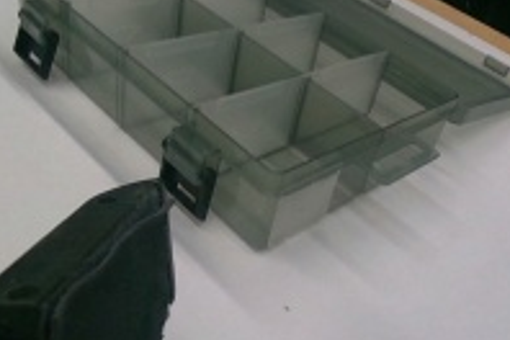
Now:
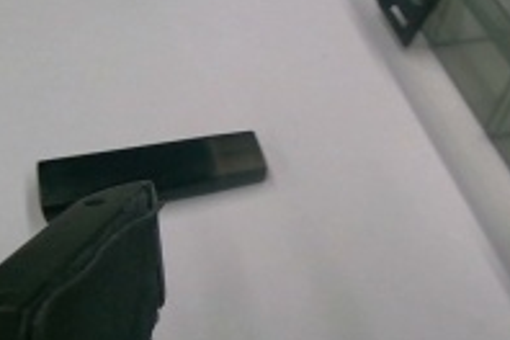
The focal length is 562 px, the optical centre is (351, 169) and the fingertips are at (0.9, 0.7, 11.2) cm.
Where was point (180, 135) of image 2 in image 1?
out of view
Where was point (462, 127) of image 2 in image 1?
[100, 126]
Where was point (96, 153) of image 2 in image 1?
out of view
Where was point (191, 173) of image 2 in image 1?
out of view
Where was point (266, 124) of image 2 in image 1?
out of view
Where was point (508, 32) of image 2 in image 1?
[106, 45]
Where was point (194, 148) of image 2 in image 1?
out of view
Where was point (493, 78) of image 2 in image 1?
[111, 84]
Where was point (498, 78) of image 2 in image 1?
[112, 81]
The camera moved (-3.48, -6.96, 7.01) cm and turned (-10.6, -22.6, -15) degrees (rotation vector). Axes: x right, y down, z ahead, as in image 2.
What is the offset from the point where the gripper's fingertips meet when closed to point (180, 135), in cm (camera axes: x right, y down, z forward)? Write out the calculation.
Same point in image 1: out of view, so can't triangulate
Depth ≈ 17.7 cm
Right of the camera = (x − centre x) × depth / focal length = (180 − 351) × 17.7 / 562 = -5.4 cm
Down from the camera = (y − centre y) × depth / focal length = (135 − 169) × 17.7 / 562 = -1.1 cm
Offset = (right, down, depth) − fingertips = (-5.4, -1.1, 17.7) − (0.9, 0.7, 11.2) = (-6.3, -1.8, 6.5) cm
Would closing now pinch that exact spot? no
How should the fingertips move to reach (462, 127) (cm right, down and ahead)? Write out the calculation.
Same point in image 1: (100, 126)
Lens distortion: small
Corrected for the turn = (100, 126) rotated by (10.6, 22.6, 15) degrees = (362, -6)
Shift in y = -6 − 127 = -133 px
Pixels from centre = -6 − 169 = -175 px
Depth = (focal length × move down − pixels from centre × move ahead) / shift = (562 × (-6.96) − (-175) × 7.01) / (-133) = (-3911.52 − (-1226.75)) / (-133) = -2684.77 / (-133) = 20.2 cm
Right of the camera = (x − centre x) × depth / focal length = (462 − 351) × 20.2 / 562 = 4.0 cm
Down from the camera = (y − centre y) × depth / focal length = (127 − 169) × 20.2 / 562 = -1.5 cm
Offset = (right, down, depth) − fingertips = (4.0, -1.5, 20.2) − (0.9, 0.7, 11.2) = (3.1, -2.2, 9.0) cm
Would closing now pinch that exact spot? no
